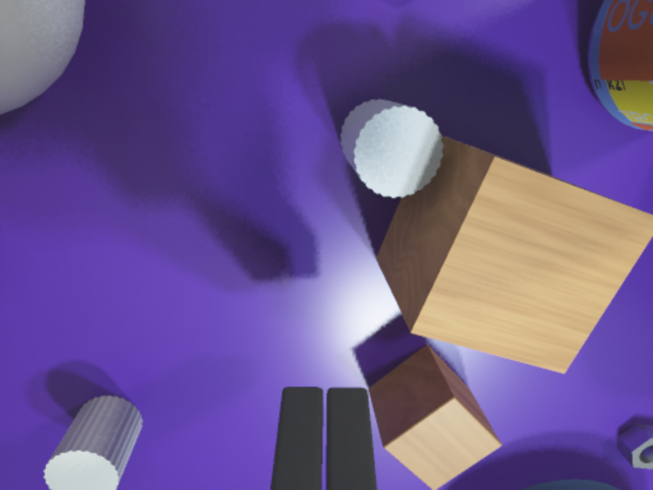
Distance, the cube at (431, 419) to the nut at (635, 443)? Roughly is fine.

The nut at (635, 443) lies at a distance from the cube at (431, 419) of about 109 millimeters.

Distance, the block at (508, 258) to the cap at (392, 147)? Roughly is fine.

The cap at (392, 147) lies at a distance from the block at (508, 258) of about 38 millimeters.

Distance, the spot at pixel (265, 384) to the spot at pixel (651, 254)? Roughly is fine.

The spot at pixel (651, 254) lies at a distance from the spot at pixel (265, 384) of about 148 millimeters.

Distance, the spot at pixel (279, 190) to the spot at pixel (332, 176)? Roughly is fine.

The spot at pixel (332, 176) lies at a distance from the spot at pixel (279, 190) of about 17 millimeters.

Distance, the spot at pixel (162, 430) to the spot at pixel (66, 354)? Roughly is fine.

The spot at pixel (66, 354) lies at a distance from the spot at pixel (162, 430) of about 46 millimeters.

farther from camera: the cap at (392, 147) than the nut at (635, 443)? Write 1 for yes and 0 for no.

0

